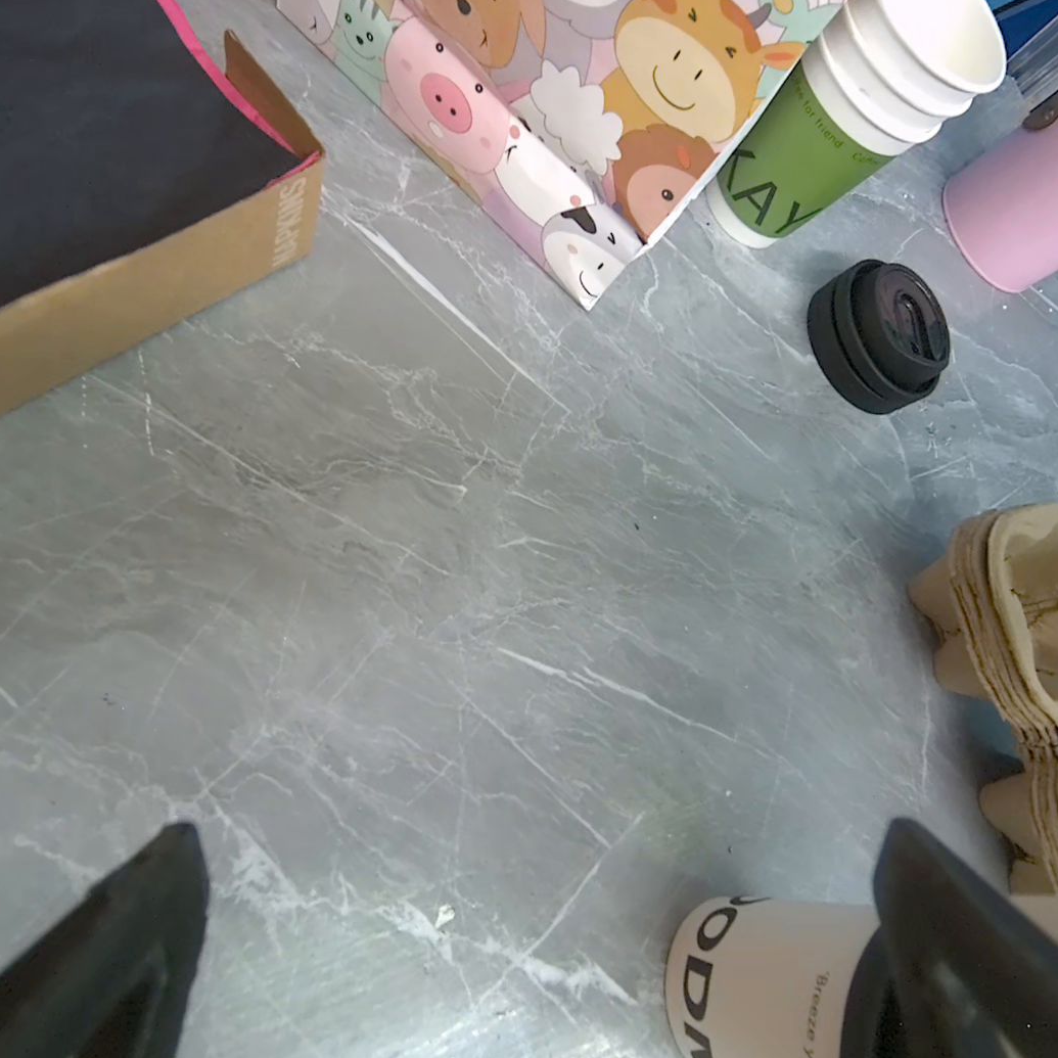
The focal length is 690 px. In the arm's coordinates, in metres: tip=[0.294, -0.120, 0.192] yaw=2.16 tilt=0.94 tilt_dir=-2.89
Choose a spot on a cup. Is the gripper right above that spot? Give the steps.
Cup: at (756, 994)
Where the gripper would land: (337, 808)
Gap right in the image ≈ 0.134 m
Gap up in the image ≈ -0.053 m
Image right, in the arm's axes = (cos(yaw), sin(yaw)) = (cos(2.16), sin(2.16)) = (-0.556, 0.831)
Image up, in the arm's axes = (-sin(yaw), cos(yaw)) = (-0.831, -0.556)
Move = gap right × image right + gap up × image up = 0.134 × (-0.556, 0.831) + (-0.053) × (-0.831, -0.556) = (-0.030, 0.141) m
Goal = tip + move = (0.294, -0.120) + (-0.030, 0.141) = (0.264, 0.021) m
Distance to move = √((-0.030)² + 0.141²) = 0.144 m
Lined up (within 0.02 m)? 0.144 ≥ 0.02, so no
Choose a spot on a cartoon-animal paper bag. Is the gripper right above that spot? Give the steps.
Cartoon-animal paper bag: at (545, 26)
Where the gripper would land: (337, 808)
Gap right in the image ≈ 0.031 m
Gap up in the image ≈ 0.258 m
Image right, in the arm's axes = (cos(yaw), sin(yaw)) = (cos(2.16), sin(2.16)) = (-0.556, 0.831)
Image up, in the arm's axes = (-sin(yaw), cos(yaw)) = (-0.831, -0.556)
Move = gap right × image right + gap up × image up = 0.031 × (-0.556, 0.831) + 0.258 × (-0.831, -0.556) = (-0.232, -0.118) m
Goal = tip + move = (0.294, -0.120) + (-0.232, -0.118) = (0.062, -0.238) m
Distance to move = √((-0.232)² + (-0.118)²) = 0.260 m
Lined up (within 0.02 m)? 0.260 ≥ 0.02, so no
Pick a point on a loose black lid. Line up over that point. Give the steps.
Loose black lid: at (878, 333)
Where the gripper would land: (337, 808)
Gap right in the image ≈ 0.276 m
Gap up in the image ≈ 0.235 m
Image right, in the arm's axes = (cos(yaw), sin(yaw)) = (cos(2.16), sin(2.16)) = (-0.556, 0.831)
Image up, in the arm's axes = (-sin(yaw), cos(yaw)) = (-0.831, -0.556)
Move = gap right × image right + gap up × image up = 0.276 × (-0.556, 0.831) + 0.235 × (-0.831, -0.556) = (-0.349, 0.099) m
Goal = tip + move = (0.294, -0.120) + (-0.349, 0.099) = (-0.055, -0.021) m
Distance to move = √((-0.349)² + 0.099²) = 0.363 m
Lined up before the move (within 0.02 m)? 0.363 ≥ 0.02, so no
